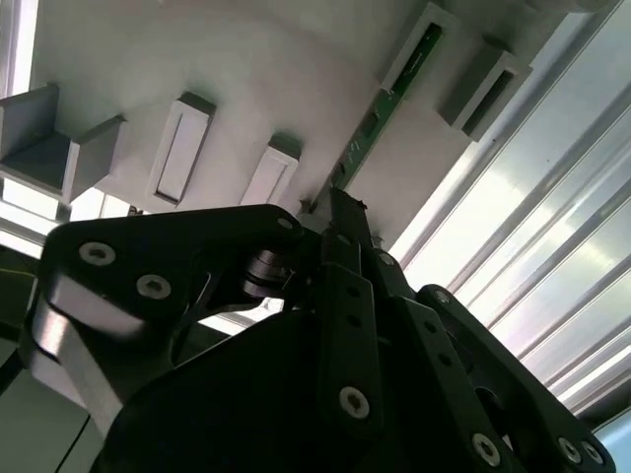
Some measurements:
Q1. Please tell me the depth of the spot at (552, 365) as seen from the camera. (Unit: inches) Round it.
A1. 11

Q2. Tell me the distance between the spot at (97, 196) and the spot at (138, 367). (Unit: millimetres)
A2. 194

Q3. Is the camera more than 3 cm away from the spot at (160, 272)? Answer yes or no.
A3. yes

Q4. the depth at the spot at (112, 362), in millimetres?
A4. 68

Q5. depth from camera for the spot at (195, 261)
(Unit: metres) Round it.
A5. 0.09

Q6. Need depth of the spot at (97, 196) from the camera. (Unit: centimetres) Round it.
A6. 23

